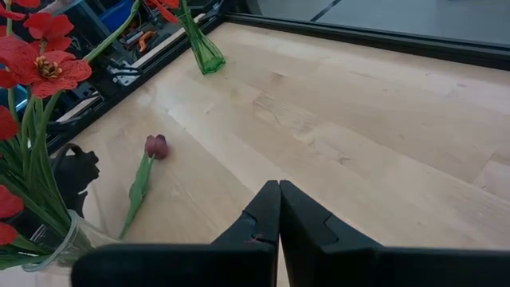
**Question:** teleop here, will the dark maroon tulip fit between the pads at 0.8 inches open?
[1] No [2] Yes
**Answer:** 1

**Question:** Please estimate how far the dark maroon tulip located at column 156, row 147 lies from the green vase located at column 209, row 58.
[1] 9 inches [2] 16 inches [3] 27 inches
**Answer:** 1

